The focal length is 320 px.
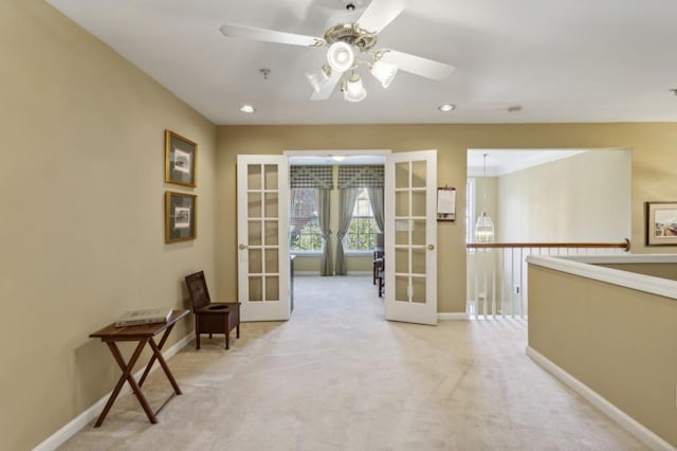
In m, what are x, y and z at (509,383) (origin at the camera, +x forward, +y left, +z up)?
(2.42, -1.30, -1.20)

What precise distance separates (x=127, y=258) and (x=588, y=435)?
322 centimetres

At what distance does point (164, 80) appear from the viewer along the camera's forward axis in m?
2.70

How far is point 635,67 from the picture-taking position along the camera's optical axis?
8.04 feet

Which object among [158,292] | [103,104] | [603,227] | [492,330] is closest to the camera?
[103,104]

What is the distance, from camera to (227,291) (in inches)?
158

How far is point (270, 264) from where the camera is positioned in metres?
3.98

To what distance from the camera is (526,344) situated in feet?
10.4

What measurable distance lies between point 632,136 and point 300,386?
4.70 m

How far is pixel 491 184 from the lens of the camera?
25.0 feet

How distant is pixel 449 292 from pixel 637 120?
3006 millimetres

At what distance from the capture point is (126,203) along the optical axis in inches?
93.0

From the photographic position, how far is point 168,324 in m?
2.08

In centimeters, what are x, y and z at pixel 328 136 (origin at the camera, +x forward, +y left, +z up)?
(399, 13, 112)

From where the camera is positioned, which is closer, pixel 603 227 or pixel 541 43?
pixel 541 43

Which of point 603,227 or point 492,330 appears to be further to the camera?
point 603,227

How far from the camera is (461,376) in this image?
99.6 inches

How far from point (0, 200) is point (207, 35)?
1.43 m

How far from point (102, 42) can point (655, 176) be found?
570 centimetres

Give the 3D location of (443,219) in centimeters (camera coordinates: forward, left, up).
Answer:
(394, -130, 7)

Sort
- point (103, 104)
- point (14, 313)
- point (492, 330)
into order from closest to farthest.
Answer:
point (14, 313), point (103, 104), point (492, 330)

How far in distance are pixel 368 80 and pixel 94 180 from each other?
215 centimetres

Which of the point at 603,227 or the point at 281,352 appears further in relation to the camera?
the point at 603,227
